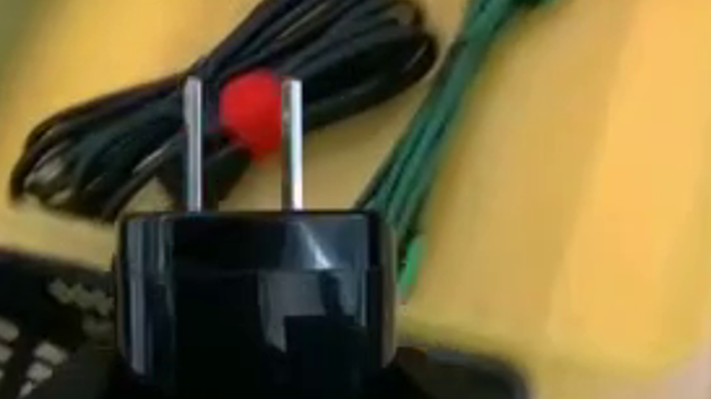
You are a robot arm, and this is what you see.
The depth at the translucent yellow plastic bin seen at (647,183) is 26.5 centimetres.
Of the black two-pronged plug adapter seen at (256,363) and pixel (230,6), the camera is farther from pixel (230,6).
Taking depth into account, the translucent yellow plastic bin seen at (647,183) and the black two-pronged plug adapter seen at (256,363) are 19.9 centimetres apart.
From pixel (600,319) to pixel (418,264) it is 5.2 centimetres.
Measured from the camera, pixel (32,35) is 32.0 centimetres away.
Measured in 3D, the distance from pixel (347,11) to pixel (9,147) is 13.7 centimetres.
In the comparison between pixel (9,147) and pixel (418,264), the closer to the camera is pixel (418,264).
The distance of pixel (32,35) from pixel (657,295) is about 23.8 centimetres.
